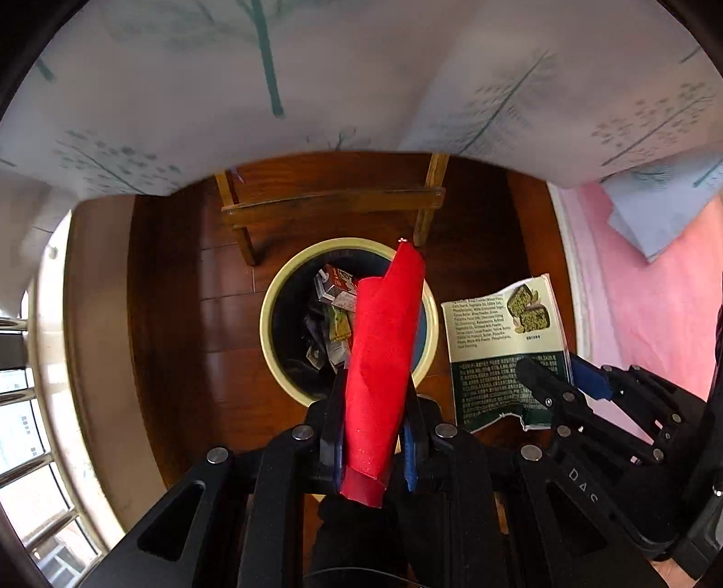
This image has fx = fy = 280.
The distance from the camera to the spot at pixel (x=254, y=181) is 25 inches.
The distance between the lens and the spot at pixel (x=261, y=416) is 23 inches.
From the viewpoint of this photo, the spot at pixel (x=425, y=228) is 23 inches away.
